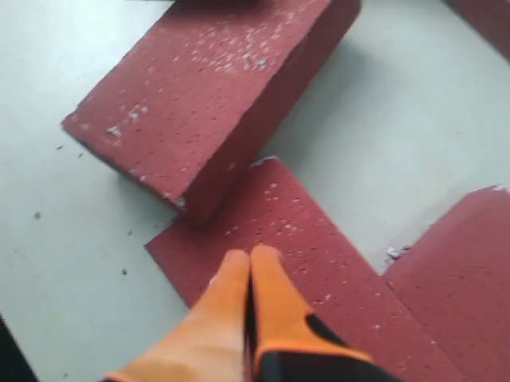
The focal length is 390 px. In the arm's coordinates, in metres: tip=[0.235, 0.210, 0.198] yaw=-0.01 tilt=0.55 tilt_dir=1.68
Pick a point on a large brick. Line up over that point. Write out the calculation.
Large brick: at (452, 280)
Going straight down, the gripper lands at: (266, 260)
Error right in the picture ~ 0.130 m
Error up in the picture ~ -0.010 m
Picture right, in the arm's axes = (cos(yaw), sin(yaw)) = (cos(-0.01), sin(-0.01)) = (1.000, -0.010)
Picture up, in the arm's axes = (-sin(yaw), cos(yaw)) = (0.010, 1.000)
Move = error right * picture right + error up * picture up = 0.130 * (1.000, -0.010) + (-0.010) * (0.010, 1.000) = (0.130, -0.011) m
Goal = tip + move = (0.235, 0.210) + (0.130, -0.011) = (0.365, 0.199) m
Length of the move = sqrt(0.130**2 + (-0.011)**2) = 0.130 m
Lined up before moving (within 0.02 m)? 0.130 >= 0.02, so no
